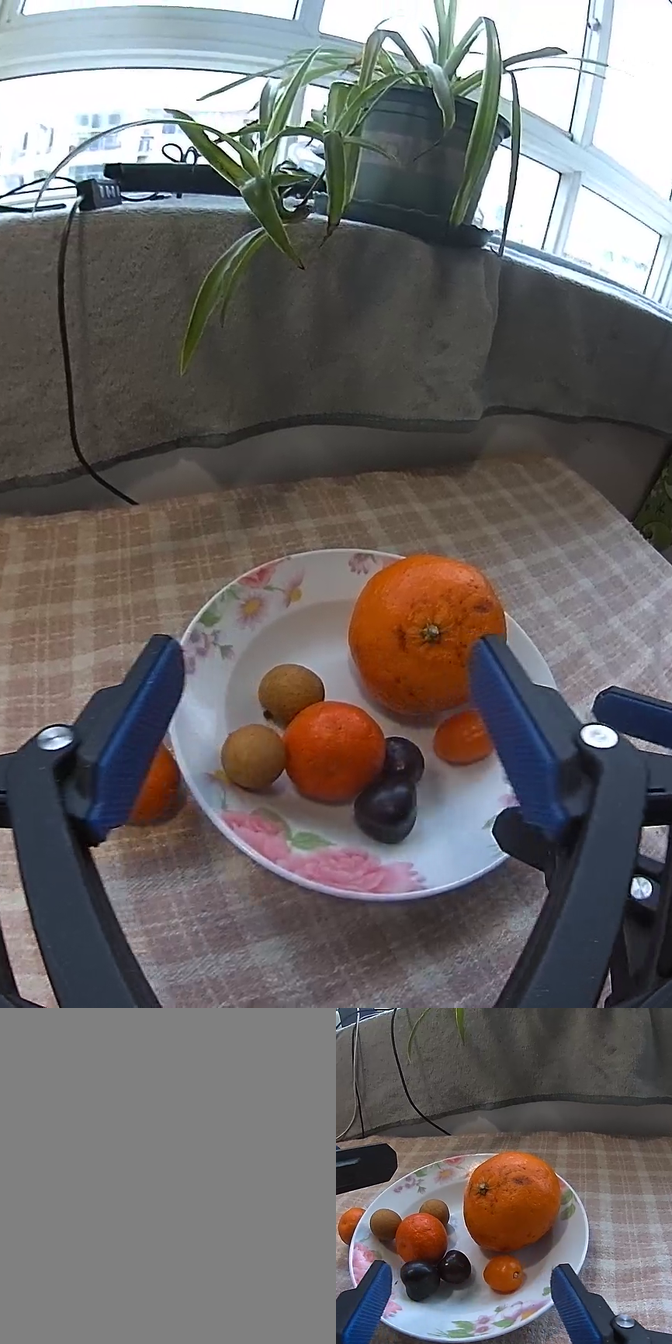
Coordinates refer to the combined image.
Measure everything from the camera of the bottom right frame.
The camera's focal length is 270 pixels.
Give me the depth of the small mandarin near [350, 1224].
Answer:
8.0 inches
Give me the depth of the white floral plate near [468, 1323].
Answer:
5.3 inches
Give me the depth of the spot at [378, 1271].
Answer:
3.6 inches
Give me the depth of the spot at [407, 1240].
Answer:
6.7 inches
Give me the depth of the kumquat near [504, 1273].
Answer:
6.4 inches
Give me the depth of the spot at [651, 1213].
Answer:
8.7 inches
